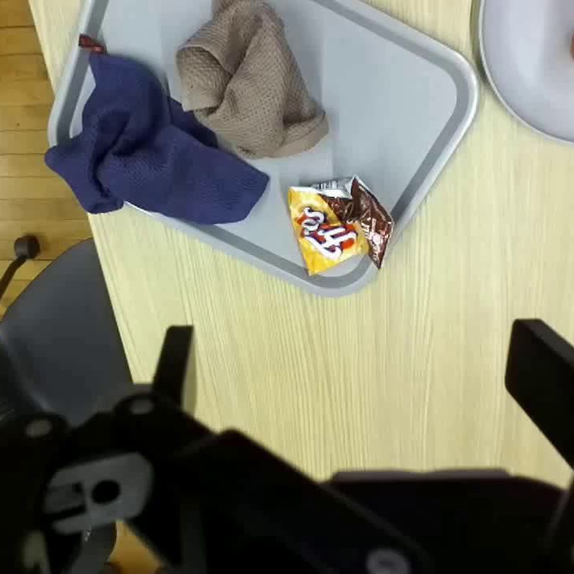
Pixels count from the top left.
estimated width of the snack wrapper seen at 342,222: 10.8 cm.
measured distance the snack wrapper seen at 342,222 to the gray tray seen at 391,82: 15.4 cm.
